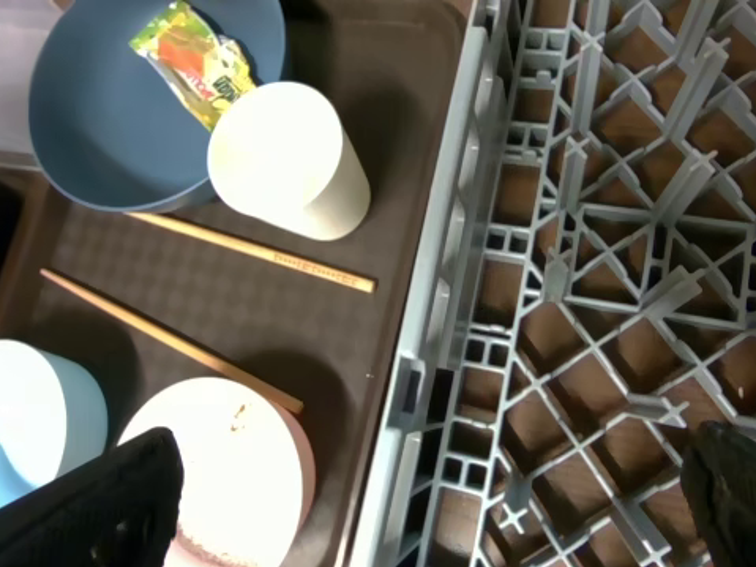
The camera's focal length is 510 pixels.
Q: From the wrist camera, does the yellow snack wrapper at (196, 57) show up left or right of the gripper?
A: Left, as far as I can tell.
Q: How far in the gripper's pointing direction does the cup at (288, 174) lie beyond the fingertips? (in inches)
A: I'd say 8.2 inches.
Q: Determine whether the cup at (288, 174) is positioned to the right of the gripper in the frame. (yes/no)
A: No.
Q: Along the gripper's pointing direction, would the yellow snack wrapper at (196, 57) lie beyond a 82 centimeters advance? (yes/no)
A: No.
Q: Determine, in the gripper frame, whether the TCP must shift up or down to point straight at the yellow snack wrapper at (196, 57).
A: The gripper should go up.
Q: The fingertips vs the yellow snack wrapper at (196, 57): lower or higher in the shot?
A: The fingertips are lower in the shot.
